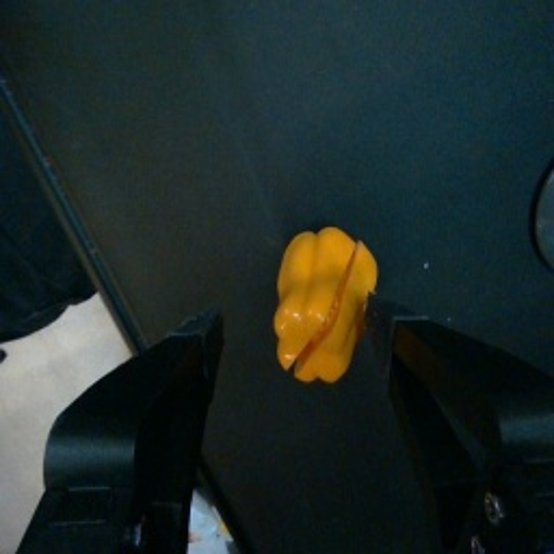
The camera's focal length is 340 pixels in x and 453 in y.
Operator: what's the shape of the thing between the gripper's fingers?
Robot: it's a chunky, lobed oblong with rounded ridges.
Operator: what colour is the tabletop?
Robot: very dark, almost black
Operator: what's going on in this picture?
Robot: a gripper is reaching toward a yellow-orange toy bell pepper with a slit down it, sitting on a dark table.
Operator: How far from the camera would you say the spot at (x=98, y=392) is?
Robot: Measured from the camera, the spot at (x=98, y=392) is 8.3 centimeters away.
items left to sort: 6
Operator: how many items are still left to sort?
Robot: 6 items
